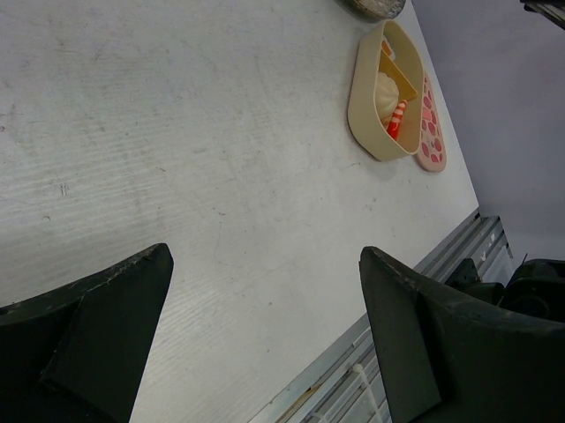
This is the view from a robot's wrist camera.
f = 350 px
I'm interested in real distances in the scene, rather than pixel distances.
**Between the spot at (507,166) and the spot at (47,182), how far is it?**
approximately 0.731 m

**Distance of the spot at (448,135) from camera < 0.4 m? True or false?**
false

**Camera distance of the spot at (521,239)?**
approximately 0.682 m

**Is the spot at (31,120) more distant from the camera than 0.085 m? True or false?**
true

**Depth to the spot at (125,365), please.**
approximately 0.108 m

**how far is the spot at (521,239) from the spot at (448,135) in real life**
approximately 0.268 m

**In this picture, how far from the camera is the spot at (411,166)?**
approximately 0.505 m

